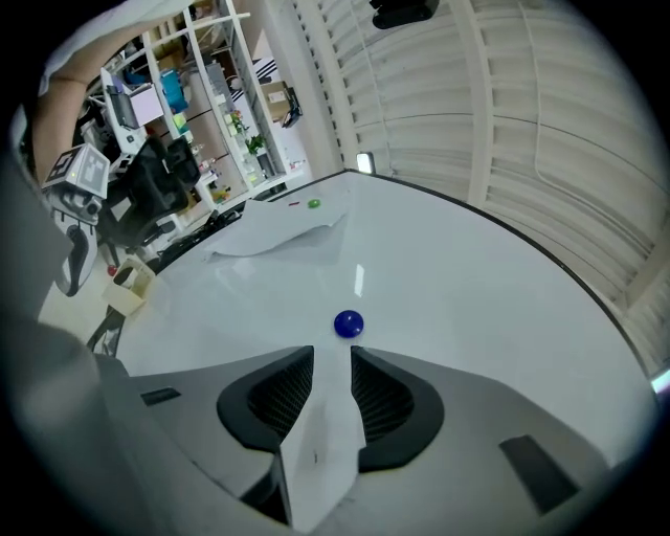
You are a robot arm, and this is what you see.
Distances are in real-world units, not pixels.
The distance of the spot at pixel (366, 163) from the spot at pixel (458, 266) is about 1.610 m.
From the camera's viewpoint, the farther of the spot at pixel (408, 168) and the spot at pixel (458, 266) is the spot at pixel (408, 168).
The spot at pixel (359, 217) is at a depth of 0.284 m.
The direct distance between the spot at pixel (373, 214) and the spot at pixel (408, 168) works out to 1.737 m.
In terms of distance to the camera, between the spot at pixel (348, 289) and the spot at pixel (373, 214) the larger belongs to the spot at pixel (373, 214).
